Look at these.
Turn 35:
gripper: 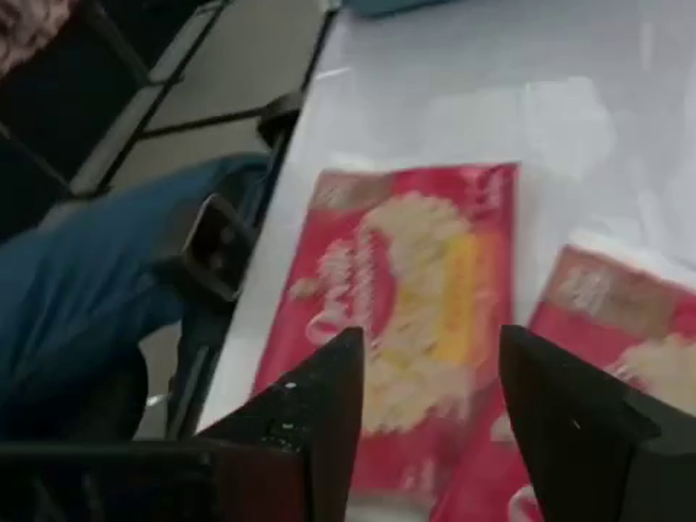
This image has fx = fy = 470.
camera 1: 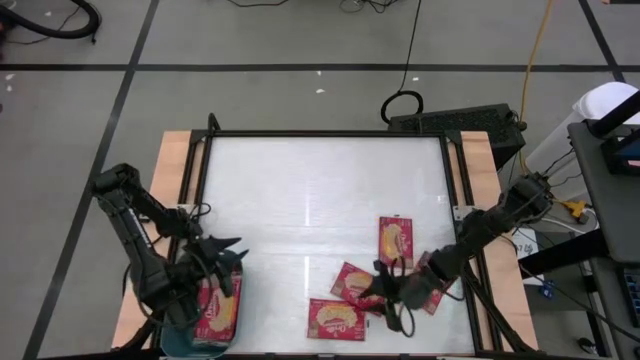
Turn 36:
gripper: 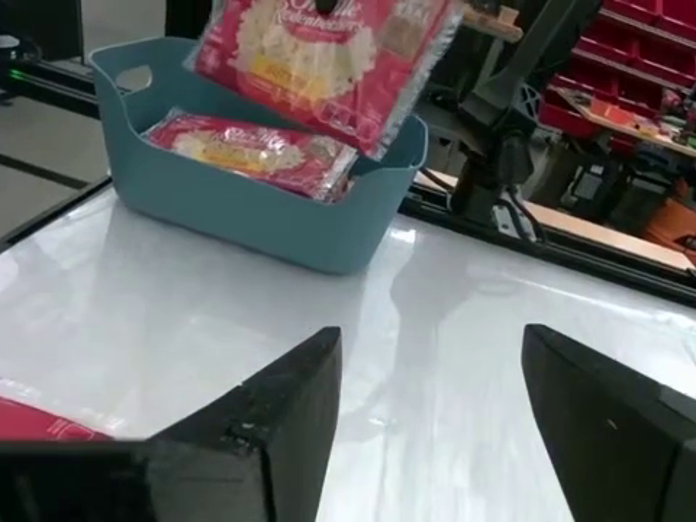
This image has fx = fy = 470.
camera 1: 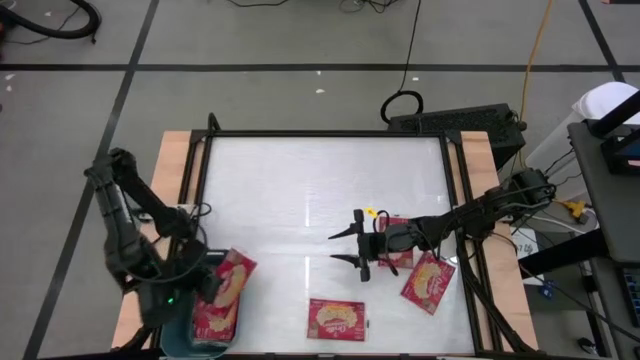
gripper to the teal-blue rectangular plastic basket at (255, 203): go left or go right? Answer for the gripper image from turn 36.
left
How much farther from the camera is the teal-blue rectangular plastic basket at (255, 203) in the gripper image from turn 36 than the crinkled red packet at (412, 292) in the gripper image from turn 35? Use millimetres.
166
